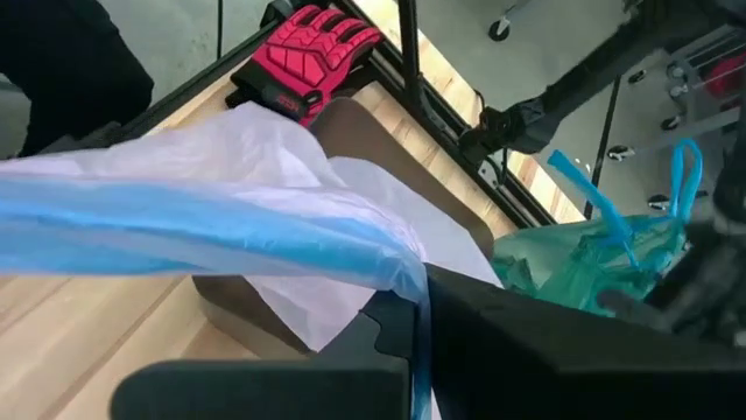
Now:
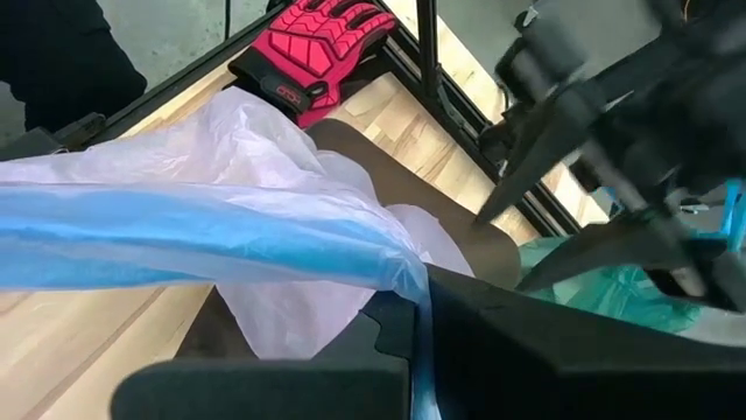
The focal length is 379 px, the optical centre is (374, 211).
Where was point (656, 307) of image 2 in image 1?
[619, 284]
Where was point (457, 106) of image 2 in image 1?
[438, 111]
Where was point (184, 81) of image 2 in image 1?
[190, 91]
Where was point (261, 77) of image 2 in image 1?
[262, 87]
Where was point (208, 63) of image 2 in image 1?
[211, 74]
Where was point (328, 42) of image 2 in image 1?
[321, 55]
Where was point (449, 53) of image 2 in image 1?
[429, 62]
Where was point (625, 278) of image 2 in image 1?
[591, 260]
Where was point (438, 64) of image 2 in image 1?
[420, 73]
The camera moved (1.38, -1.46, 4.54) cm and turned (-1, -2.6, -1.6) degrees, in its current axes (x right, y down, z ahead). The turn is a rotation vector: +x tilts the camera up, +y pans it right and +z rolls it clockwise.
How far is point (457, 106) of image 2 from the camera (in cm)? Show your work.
In image 1: (438, 111)
Lens distortion: small
With the camera's turn undone = (438, 111) rotated by (1, 2.6, 1.6) degrees = (459, 105)
Disparity in x = 459 - 457 = 2 px, too small to triangulate
Estimated depth ≈ 63.2 cm
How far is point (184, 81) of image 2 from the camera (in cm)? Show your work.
In image 1: (190, 91)
Lens distortion: small
With the camera's turn undone = (190, 91) rotated by (1, 2.6, 1.6) degrees = (213, 81)
Disparity in x = 213 - 184 = 29 px
Pixels from centre = 213 - 374 = -161 px
Depth = (focal length × move right - pixels from centre × move ahead) / disparity = (379 × 1.38 - (-161) × 4.54) / 29 = (523.02 - (-730.94)) / 29 = 1253.96 / 29 = 43.2 cm
